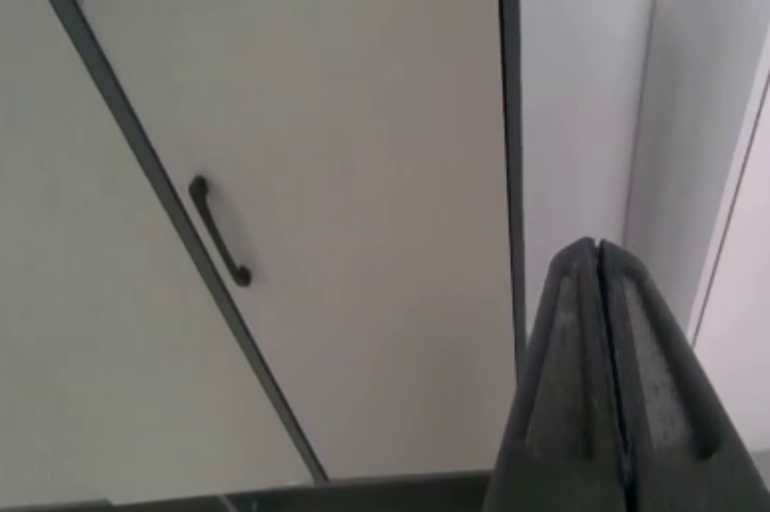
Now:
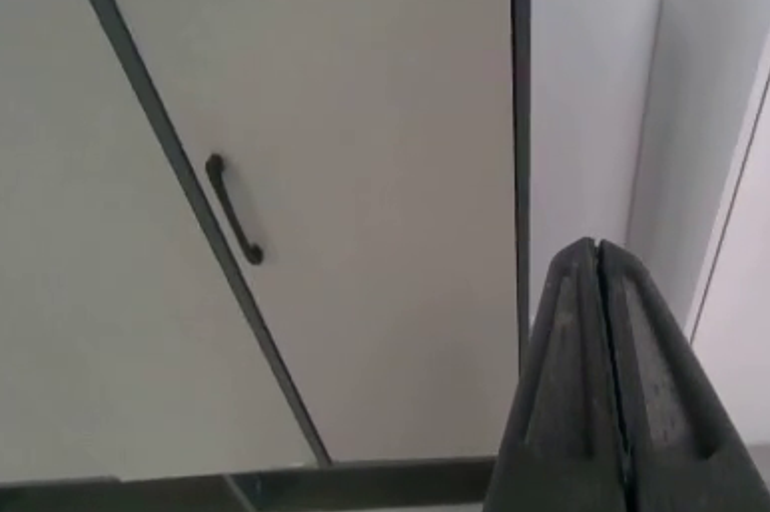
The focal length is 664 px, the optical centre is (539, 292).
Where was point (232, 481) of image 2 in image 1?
[228, 501]
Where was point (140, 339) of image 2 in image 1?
[128, 363]
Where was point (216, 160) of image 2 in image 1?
[200, 182]
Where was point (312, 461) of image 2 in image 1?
[308, 479]
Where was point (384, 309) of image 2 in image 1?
[377, 327]
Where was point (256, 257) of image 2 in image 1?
[244, 280]
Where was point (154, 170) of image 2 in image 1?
[136, 193]
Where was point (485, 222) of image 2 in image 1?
[479, 237]
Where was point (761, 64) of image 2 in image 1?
[758, 72]
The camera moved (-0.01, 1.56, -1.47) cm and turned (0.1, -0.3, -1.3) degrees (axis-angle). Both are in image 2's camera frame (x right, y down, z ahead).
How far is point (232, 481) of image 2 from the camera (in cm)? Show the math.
In image 1: (228, 501)
Lens distortion: small
Without the rotation = (228, 501) rotated by (-0.1, 0.3, 1.3) degrees = (227, 495)
Shift in y = 495 - 481 = 14 px
Pixels from centre = 495 - 292 = 203 px
Depth = (focal length * move down - pixels from centre * move ahead) / shift = (664 * 1.56 - 203 * (-1.47)) / 14 = (1035.84 - (-298.41)) / 14 = 1334.25 / 14 = 95.3 cm
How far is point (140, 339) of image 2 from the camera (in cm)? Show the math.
In image 1: (128, 363)
Lens distortion: small
Without the rotation = (128, 363) rotated by (-0.1, 0.3, 1.3) degrees = (131, 355)
Shift in y = 355 - 339 = 16 px
Pixels from centre = 355 - 292 = 63 px
Depth = (focal length * move down - pixels from centre * move ahead) / shift = (664 * 1.56 - 63 * (-1.47)) / 16 = (1035.84 - (-92.61)) / 16 = 1128.45 / 16 = 70.5 cm
